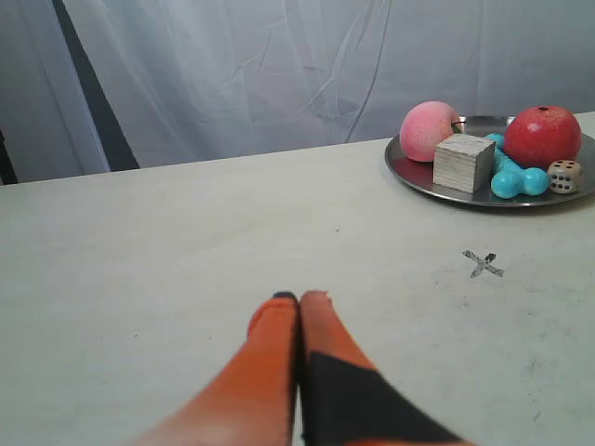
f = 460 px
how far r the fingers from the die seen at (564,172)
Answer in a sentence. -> Right now, the die seen at (564,172) is 444 millimeters from the gripper tips.
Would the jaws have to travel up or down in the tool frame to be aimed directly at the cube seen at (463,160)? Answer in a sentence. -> To aim directly at the cube seen at (463,160), the end effector must shift, in its own frame, down.
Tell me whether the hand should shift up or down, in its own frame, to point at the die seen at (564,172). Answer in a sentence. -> For pointing at the die seen at (564,172), the required vertical shift in the gripper's frame is down.
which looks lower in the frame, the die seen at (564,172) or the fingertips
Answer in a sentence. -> The fingertips are lower in the frame.
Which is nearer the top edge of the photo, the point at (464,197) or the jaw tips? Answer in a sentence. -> The point at (464,197) is closer to the top edge than the jaw tips.
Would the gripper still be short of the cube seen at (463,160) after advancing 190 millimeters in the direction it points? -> yes
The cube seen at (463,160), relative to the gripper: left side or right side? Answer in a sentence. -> The lateral correction needed for the cube seen at (463,160) is to the right.
